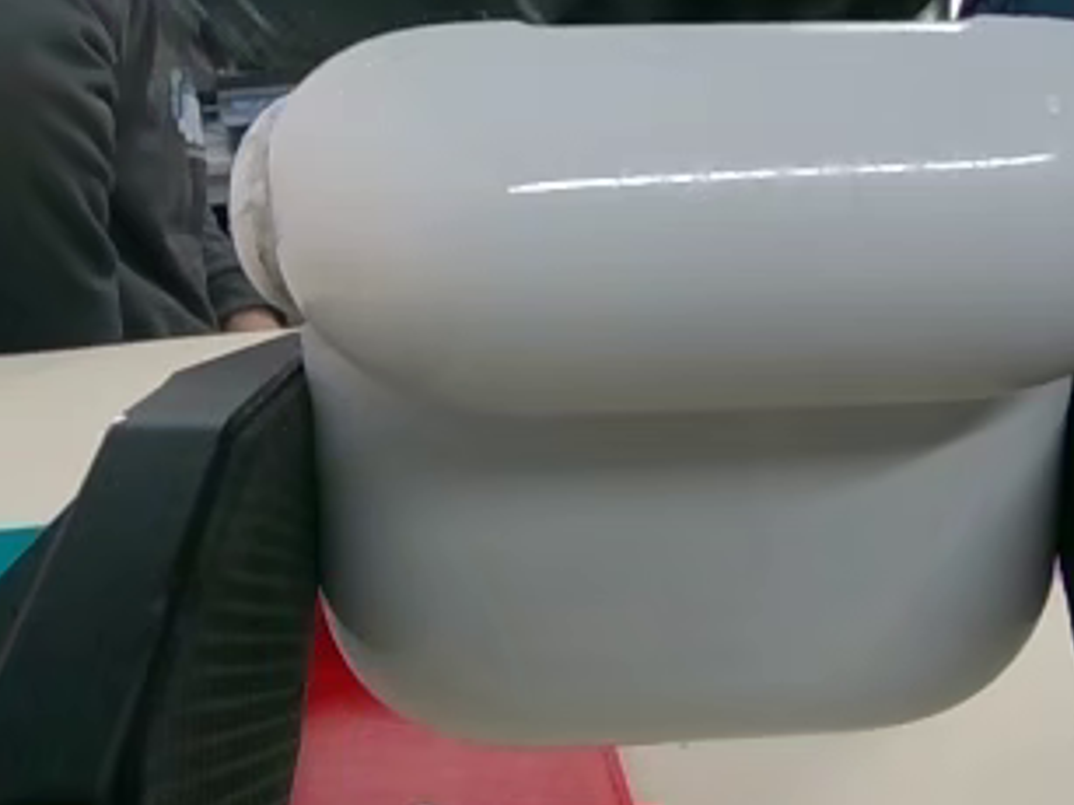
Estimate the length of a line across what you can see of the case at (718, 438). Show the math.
Physical span ≈ 4.8 cm
Edges: (716, 24), (720, 735)
Span in pixels = √((720 − 716)² + (735 − 24)²) = 711 px
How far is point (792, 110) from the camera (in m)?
0.080
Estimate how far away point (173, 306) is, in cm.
91.4
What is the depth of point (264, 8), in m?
0.137
